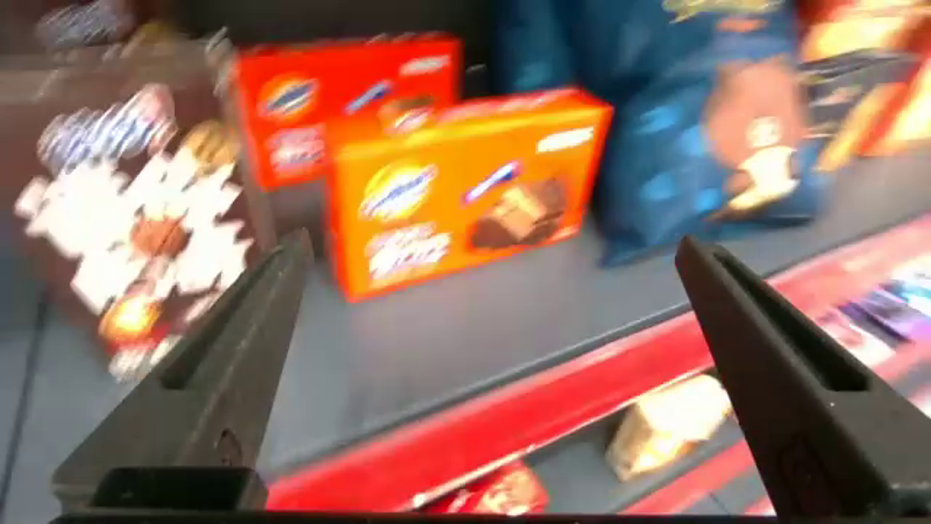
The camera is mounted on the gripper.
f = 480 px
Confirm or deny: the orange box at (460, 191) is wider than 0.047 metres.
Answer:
yes
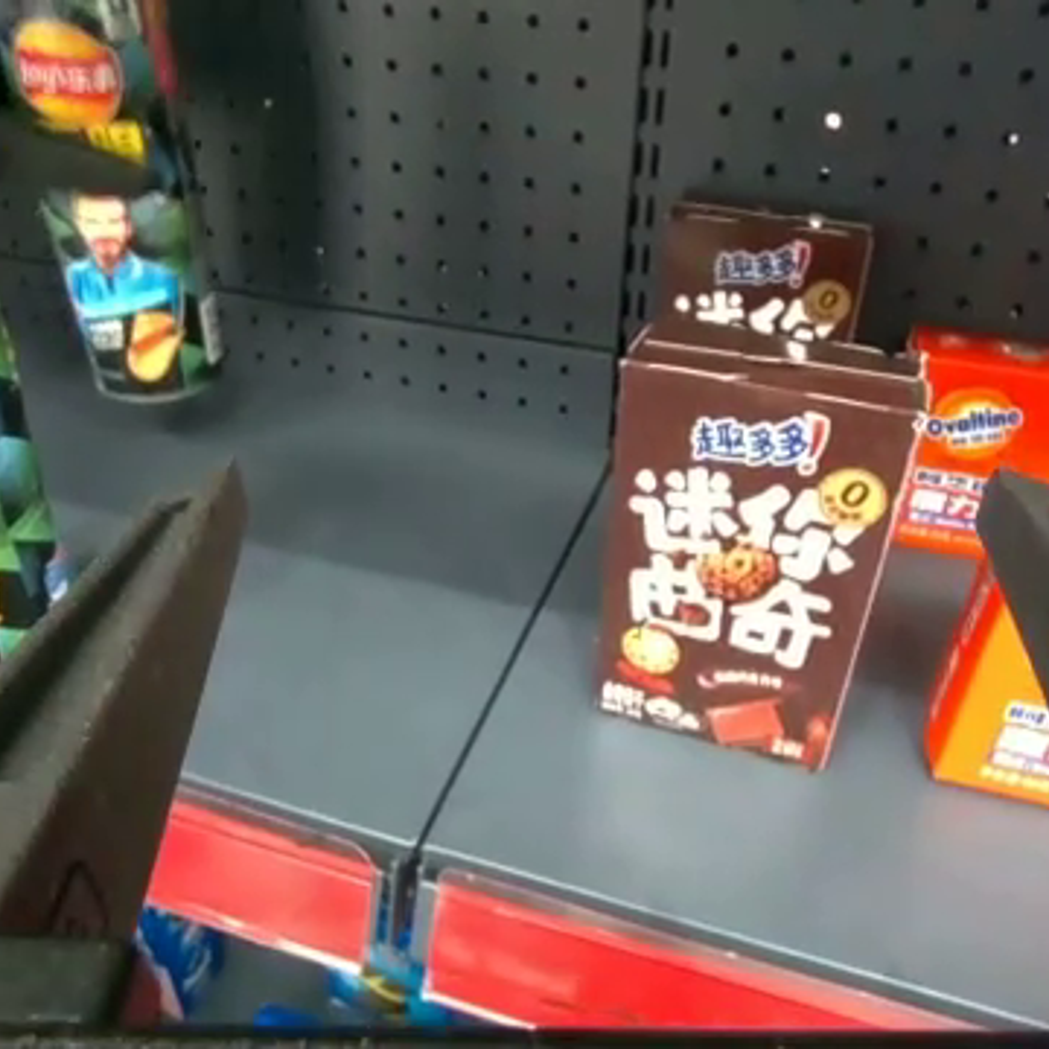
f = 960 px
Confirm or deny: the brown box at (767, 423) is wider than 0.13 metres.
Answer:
no
